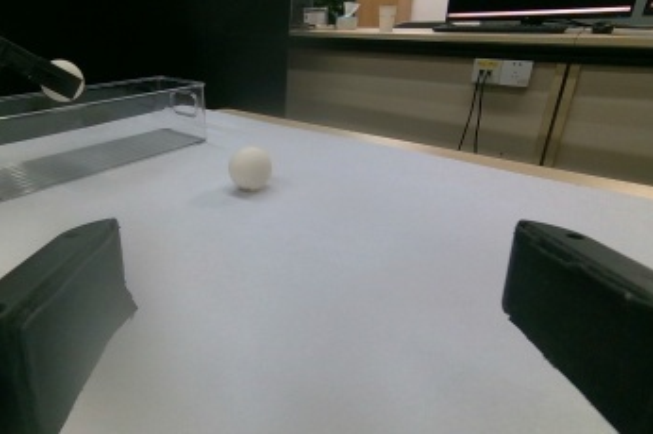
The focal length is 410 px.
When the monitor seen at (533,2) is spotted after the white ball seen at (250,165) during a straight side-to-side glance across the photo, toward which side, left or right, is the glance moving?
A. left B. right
B. right
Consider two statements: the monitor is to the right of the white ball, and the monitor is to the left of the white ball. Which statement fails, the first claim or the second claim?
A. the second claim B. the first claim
A. the second claim
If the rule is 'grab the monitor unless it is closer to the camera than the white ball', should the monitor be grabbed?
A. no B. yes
B. yes
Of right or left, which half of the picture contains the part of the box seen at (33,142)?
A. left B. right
A. left
